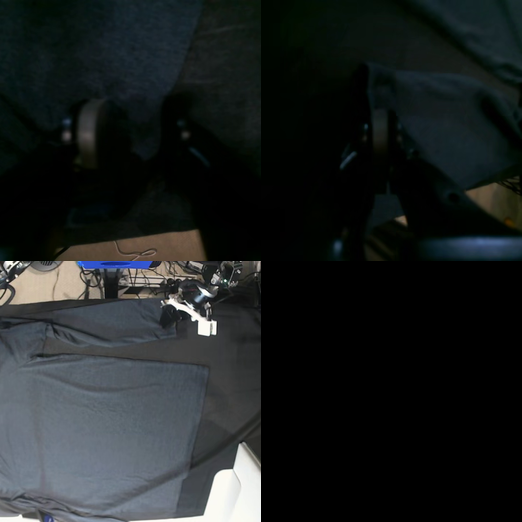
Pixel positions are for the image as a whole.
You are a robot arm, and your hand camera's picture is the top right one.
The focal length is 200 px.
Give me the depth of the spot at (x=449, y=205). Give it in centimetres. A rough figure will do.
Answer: approximately 6cm
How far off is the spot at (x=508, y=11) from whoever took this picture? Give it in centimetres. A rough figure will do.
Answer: approximately 28cm
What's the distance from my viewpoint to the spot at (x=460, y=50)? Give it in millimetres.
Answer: approximately 206mm
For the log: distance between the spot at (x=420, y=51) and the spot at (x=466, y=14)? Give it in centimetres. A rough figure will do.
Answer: approximately 8cm
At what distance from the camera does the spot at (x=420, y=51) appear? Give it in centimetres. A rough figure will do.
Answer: approximately 17cm
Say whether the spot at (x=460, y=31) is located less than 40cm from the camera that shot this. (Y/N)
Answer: Y
